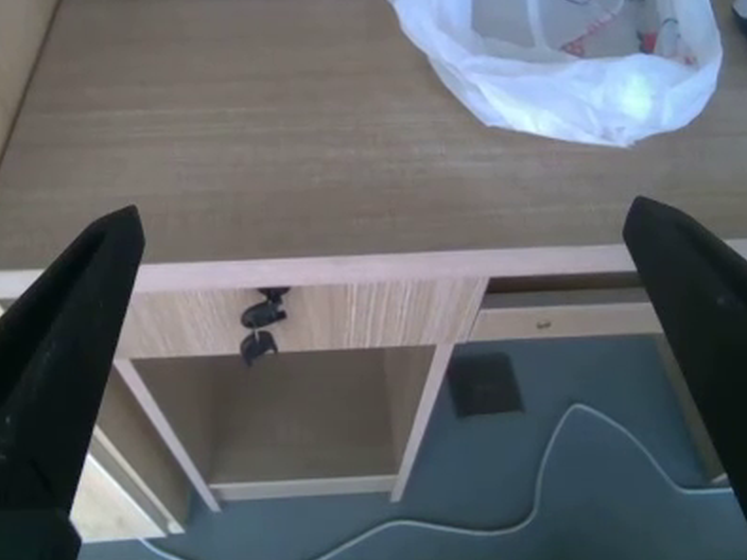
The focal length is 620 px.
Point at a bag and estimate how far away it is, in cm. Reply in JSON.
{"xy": [553, 12], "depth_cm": 49.2}
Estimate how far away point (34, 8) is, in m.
0.462
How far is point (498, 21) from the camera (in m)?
0.487
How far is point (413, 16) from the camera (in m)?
0.418
